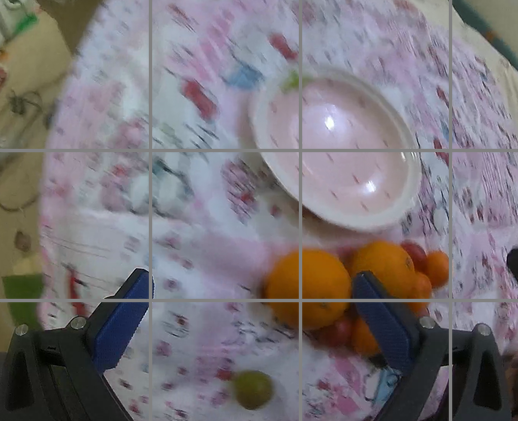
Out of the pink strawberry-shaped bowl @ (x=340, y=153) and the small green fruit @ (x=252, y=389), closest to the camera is the small green fruit.
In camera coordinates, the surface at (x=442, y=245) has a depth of 8.9 in.
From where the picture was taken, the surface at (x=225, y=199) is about 7.3 in away.
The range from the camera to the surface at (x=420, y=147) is 10.0 in.
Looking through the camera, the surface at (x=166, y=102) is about 7.0 in away.
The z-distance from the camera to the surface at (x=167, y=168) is 6.5 in.
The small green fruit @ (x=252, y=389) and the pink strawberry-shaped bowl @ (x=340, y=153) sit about 9.2 in from each other.
